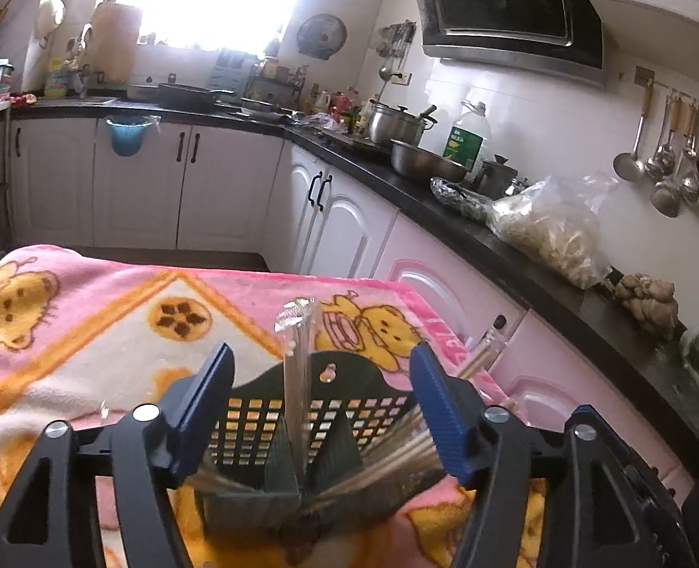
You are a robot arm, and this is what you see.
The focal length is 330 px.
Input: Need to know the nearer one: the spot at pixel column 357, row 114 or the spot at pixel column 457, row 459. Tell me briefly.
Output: The spot at pixel column 457, row 459, it seems.
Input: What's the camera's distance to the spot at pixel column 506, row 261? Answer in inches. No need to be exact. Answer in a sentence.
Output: The spot at pixel column 506, row 261 sits about 20 inches away.
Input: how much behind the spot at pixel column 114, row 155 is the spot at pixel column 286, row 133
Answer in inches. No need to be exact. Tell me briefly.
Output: Around 12 inches deeper.
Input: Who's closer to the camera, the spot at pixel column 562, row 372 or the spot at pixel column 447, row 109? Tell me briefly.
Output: The spot at pixel column 562, row 372, I think.
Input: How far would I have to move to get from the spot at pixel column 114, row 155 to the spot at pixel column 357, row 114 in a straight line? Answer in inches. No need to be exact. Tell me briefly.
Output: Approximately 49 inches.
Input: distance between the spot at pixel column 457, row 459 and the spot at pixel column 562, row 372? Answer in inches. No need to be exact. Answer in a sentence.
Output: I'd say 19 inches.
